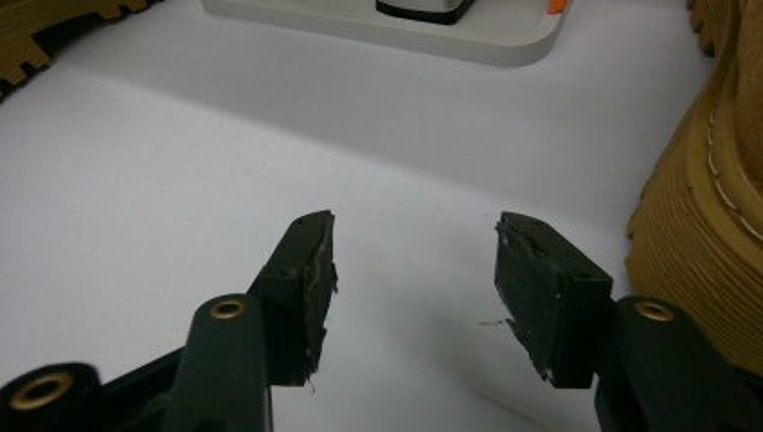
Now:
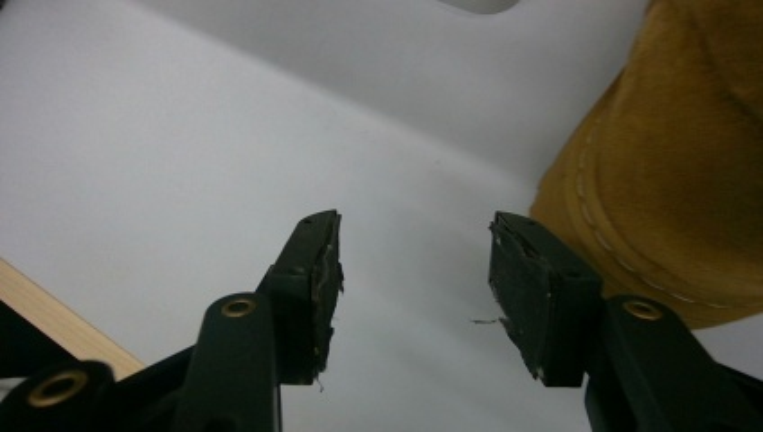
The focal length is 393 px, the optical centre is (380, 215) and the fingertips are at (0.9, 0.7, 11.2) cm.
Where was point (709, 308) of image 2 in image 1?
out of view
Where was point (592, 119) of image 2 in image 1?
[708, 103]
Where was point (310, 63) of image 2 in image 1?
[323, 124]
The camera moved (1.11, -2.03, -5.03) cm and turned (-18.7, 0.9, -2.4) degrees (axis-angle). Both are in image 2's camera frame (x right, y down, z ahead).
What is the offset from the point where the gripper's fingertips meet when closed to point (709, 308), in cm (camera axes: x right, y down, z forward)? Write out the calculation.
Same point in image 1: out of view, so can't triangulate
Estimated depth ≈ 12.4 cm
Right of the camera = (x - centre x) * depth / focal length = (709 - 380) * 12.4 / 393 = 10.4 cm
Down from the camera = (y - centre y) * depth / focal length = (308 - 215) * 12.4 / 393 = 2.9 cm
Offset = (right, down, depth) - fingertips = (10.4, 2.9, 12.4) - (0.9, 0.7, 11.2) = (9.5, 2.2, 1.2) cm
Is that point where the fingertips would close? no
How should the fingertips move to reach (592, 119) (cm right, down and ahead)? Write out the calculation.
Same point in image 1: (708, 103)
Lens distortion: small
Corrected for the turn = (708, 103) rotated by (18.7, -0.9, 2.4) degrees = (756, -36)
Parallax in x = 756 - 592 = 164 px
Pixels from centre = 756 - 380 = 376 px
Depth = (focal length * move right - pixels from centre * move ahead) / parallax = (393 * 1.11 - 376 * (-5.03)) / 164 = (436.23 - (-1891.28)) / 164 = 2327.51 / 164 = 14.2 cm
Right of the camera = (x - centre x) * depth / focal length = (592 - 380) * 14.2 / 393 = 7.7 cm
Down from the camera = (y - centre y) * depth / focal length = (119 - 215) * 14.2 / 393 = -3.5 cm
Offset = (right, down, depth) - fingertips = (7.7, -3.5, 14.2) - (0.9, 0.7, 11.2) = (6.8, -4.2, 3.0) cm
Is that point where the fingertips would close? no
